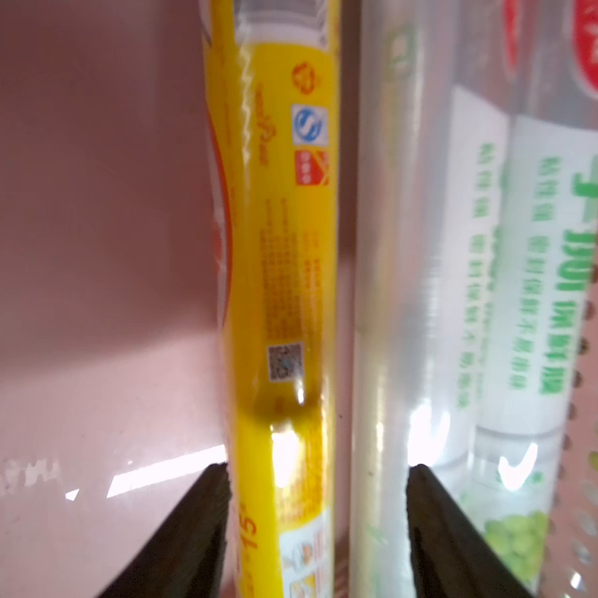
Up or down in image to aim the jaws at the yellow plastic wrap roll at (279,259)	Up
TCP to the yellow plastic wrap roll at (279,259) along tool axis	2 centimetres
